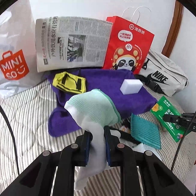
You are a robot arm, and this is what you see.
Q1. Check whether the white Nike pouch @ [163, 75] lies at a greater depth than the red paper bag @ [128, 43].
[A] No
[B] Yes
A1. [B]

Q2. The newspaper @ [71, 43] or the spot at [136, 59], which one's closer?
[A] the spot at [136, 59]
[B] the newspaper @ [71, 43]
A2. [B]

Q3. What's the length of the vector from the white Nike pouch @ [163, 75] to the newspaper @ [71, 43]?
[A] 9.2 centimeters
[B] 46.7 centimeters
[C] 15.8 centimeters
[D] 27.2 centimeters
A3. [B]

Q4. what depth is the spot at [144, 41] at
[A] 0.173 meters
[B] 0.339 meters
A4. [B]

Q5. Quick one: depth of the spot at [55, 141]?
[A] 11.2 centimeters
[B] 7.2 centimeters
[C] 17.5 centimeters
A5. [C]

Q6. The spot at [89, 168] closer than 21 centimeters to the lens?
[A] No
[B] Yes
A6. [B]

